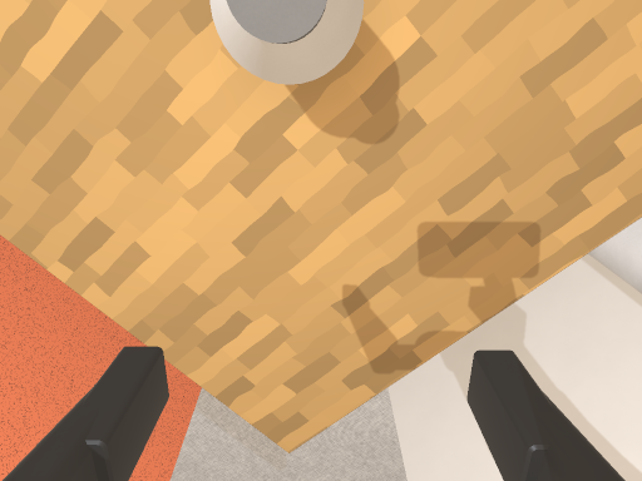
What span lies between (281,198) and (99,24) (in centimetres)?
15.8

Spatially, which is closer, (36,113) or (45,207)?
(36,113)

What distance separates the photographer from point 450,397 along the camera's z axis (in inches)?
25.50

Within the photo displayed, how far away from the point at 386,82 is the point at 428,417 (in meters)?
0.538

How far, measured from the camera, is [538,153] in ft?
0.994

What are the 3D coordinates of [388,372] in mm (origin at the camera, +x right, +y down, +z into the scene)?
(60, 118, 381)

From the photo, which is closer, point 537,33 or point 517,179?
point 537,33

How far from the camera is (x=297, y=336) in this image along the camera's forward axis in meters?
0.365

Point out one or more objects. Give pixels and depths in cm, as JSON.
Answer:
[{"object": "bottle", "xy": [284, 29], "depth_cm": 12.6}]

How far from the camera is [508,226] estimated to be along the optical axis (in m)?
0.325

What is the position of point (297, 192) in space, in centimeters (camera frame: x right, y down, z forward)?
(-1.7, -3.5, 31.3)

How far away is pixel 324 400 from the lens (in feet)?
1.291

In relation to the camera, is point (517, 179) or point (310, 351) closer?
point (517, 179)

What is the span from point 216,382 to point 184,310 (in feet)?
0.259

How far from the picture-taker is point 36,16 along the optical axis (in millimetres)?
266

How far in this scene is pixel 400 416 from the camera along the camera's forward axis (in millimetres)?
692

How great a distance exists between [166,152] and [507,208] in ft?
0.824

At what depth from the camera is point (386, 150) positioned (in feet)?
0.989
